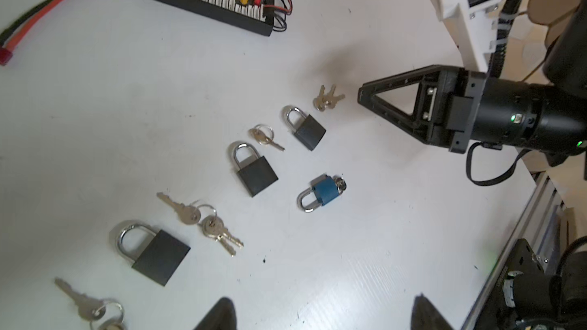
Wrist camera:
- If this shot were printed on clear film and looked at from the front, would the black padlock at (x=162, y=255) appear on the right or left of the blue padlock at (x=327, y=189)?
- left
- Ranking the objects by how close they appear to the image's bottom edge, closest first, does the black padlock at (x=162, y=255) rank above the blue padlock at (x=327, y=189)?
- yes
- If the image is given a quarter turn counterclockwise, would the black padlock at (x=162, y=255) end up below or above the blue padlock at (x=327, y=189)?
- below
